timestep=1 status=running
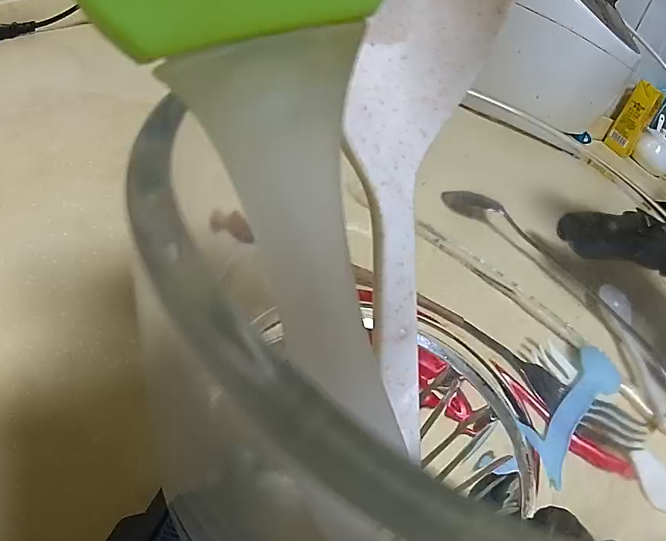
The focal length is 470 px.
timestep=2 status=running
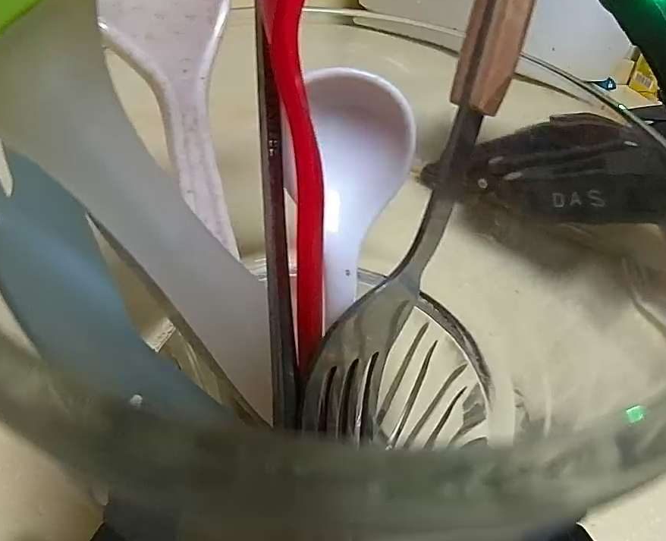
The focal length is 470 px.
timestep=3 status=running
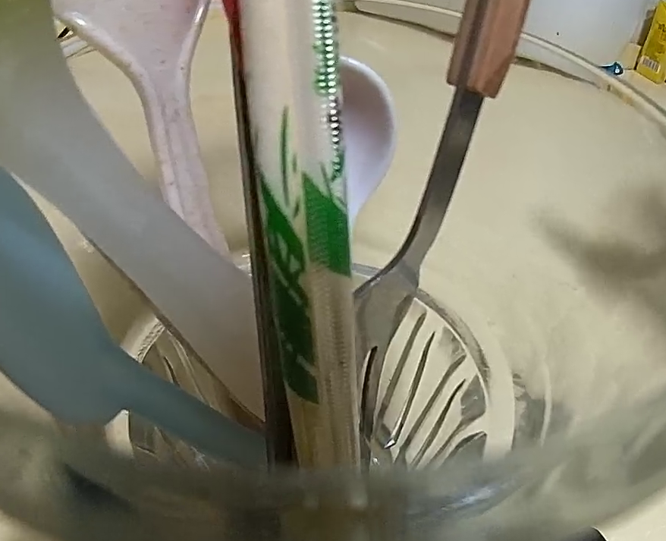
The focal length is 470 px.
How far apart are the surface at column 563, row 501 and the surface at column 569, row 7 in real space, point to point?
41.5 centimetres or so.

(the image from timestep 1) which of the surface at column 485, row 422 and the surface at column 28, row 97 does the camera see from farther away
The surface at column 28, row 97 is further away.

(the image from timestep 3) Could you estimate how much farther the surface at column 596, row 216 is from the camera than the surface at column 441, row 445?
The surface at column 596, row 216 is 10.5 centimetres farther back.

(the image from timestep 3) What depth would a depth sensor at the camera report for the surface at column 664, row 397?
Somewhere near 14.3 centimetres.

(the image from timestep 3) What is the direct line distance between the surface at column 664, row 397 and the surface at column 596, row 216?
That's roughly 11.9 centimetres.

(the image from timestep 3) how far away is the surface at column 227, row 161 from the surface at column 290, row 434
19.1 centimetres or so.

